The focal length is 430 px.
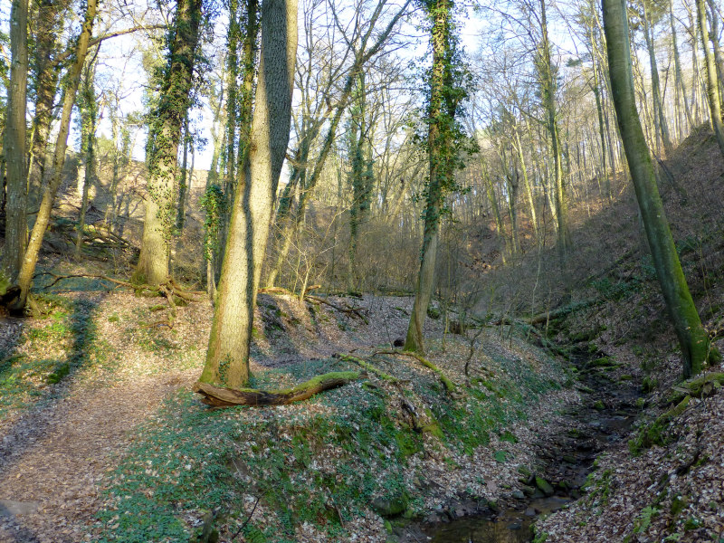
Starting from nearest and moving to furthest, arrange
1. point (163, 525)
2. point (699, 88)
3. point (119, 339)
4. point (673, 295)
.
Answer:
point (163, 525), point (673, 295), point (119, 339), point (699, 88)

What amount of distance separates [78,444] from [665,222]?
33.5ft

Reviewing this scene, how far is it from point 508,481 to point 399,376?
2.89 m

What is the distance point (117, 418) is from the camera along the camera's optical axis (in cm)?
662

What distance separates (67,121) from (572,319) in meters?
19.6

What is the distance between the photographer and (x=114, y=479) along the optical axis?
478 centimetres

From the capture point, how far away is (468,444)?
8.35 metres

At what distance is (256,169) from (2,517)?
534 centimetres

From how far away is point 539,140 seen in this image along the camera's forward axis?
3212 cm

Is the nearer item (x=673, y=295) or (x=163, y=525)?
(x=163, y=525)

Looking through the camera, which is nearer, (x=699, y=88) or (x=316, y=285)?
(x=316, y=285)

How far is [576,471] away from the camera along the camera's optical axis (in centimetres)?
771

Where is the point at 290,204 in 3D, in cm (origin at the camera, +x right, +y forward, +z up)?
(-293, 1731, 275)

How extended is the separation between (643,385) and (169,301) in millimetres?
12847

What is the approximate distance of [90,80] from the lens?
16.2 m

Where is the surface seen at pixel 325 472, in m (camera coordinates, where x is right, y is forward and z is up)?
(-0.52, 6.02, -2.85)

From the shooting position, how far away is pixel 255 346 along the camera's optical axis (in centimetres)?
1192

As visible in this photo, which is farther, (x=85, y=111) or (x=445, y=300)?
(x=85, y=111)

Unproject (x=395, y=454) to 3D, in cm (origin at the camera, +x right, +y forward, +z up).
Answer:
(55, 714, -308)

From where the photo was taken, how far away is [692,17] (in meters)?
19.5

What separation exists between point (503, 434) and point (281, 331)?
7.14m

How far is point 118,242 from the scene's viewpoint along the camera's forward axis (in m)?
16.9

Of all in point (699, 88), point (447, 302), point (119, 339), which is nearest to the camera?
point (119, 339)
